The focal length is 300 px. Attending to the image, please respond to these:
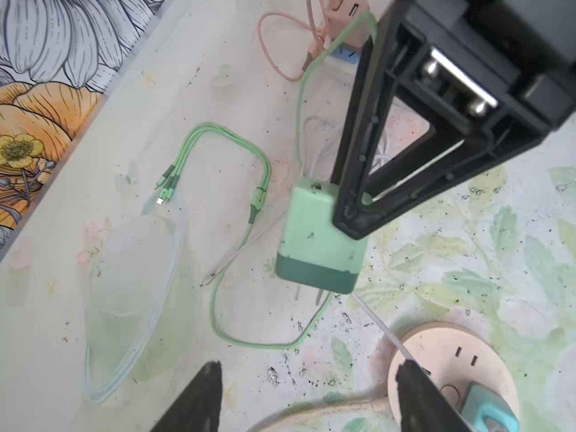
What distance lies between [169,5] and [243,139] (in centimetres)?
27.4

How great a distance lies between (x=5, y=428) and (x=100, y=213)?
31.3 centimetres

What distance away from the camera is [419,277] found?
0.29m

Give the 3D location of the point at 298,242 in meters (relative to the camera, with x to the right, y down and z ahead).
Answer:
(0.005, 0.012, 0.142)

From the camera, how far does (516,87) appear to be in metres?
0.09

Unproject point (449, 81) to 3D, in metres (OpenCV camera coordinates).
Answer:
(0.056, -0.044, 0.100)

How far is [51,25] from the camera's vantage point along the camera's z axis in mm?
444

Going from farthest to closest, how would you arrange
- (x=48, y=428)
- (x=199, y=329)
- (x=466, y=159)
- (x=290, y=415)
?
1. (x=48, y=428)
2. (x=199, y=329)
3. (x=290, y=415)
4. (x=466, y=159)

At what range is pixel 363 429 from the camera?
0.29m

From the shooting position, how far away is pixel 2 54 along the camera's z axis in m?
0.43

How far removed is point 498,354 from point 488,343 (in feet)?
0.04

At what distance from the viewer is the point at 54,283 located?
19.05 inches

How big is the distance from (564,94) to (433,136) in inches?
2.21

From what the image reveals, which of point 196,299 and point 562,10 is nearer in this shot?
point 562,10

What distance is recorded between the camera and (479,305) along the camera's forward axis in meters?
0.27

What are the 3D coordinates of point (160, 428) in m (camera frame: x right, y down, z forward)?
(-0.028, 0.045, 0.072)

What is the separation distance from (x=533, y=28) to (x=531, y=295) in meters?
0.26

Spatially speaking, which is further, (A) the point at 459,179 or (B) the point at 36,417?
(B) the point at 36,417

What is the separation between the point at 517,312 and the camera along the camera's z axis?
0.846ft

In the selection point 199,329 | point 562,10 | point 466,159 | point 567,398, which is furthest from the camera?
point 199,329

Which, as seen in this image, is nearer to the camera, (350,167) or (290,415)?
(350,167)

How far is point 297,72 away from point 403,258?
0.25 meters

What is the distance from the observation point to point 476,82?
0.303 ft
